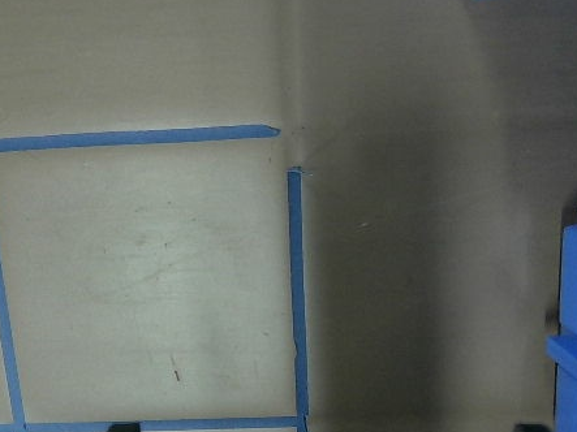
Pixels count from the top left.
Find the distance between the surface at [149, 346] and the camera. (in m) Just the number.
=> 0.483
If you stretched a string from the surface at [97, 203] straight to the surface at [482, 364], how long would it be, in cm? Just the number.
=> 33.0
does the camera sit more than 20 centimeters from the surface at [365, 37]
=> yes
